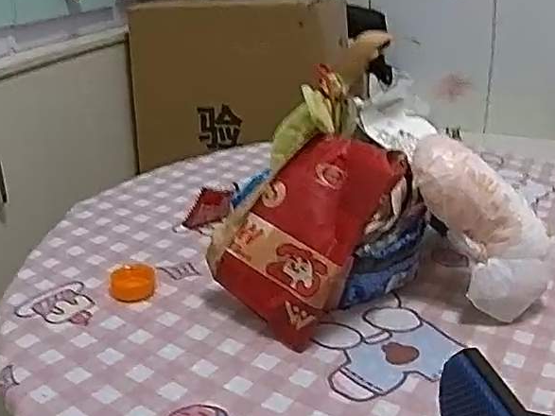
Question: If the image were flipped top to bottom before planning, on which side, right or left, would the orange cap @ (133, 281) appear?
Answer: Left

Question: For someone being photographed and looking back at this camera, is the orange cap @ (133, 281) on their left or right?
Answer: Right

